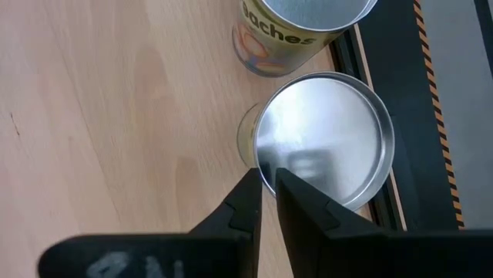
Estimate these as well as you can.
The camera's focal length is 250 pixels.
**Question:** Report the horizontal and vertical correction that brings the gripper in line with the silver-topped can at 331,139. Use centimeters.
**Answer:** 3.6 cm to the right / 0.8 cm up

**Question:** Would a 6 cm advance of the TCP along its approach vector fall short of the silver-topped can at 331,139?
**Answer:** no

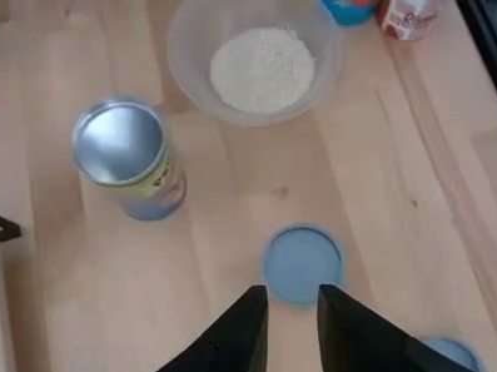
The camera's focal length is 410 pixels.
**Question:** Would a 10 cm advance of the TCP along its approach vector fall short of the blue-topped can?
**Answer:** yes

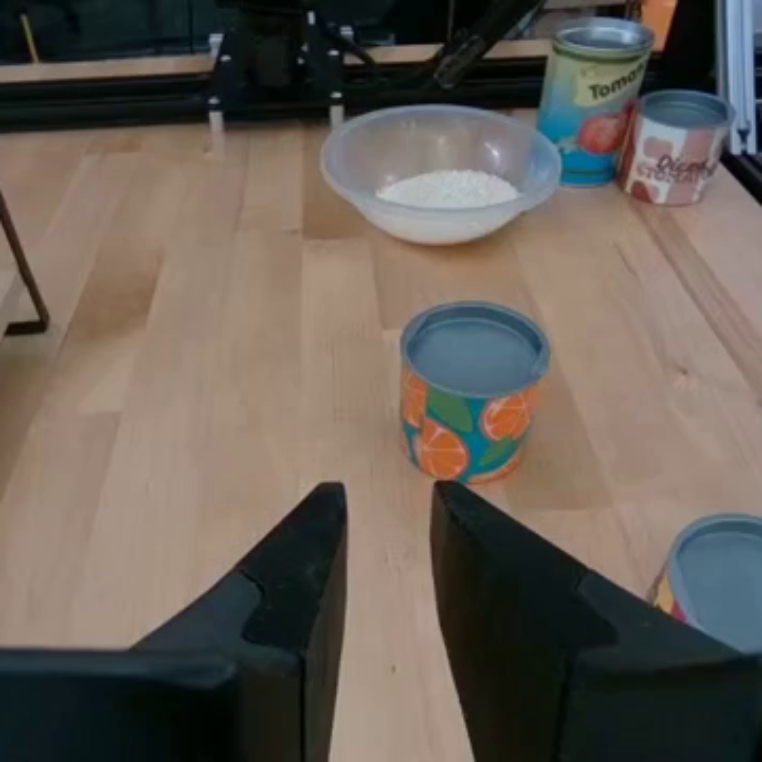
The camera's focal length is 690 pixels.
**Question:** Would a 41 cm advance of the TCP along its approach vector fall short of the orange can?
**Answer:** no

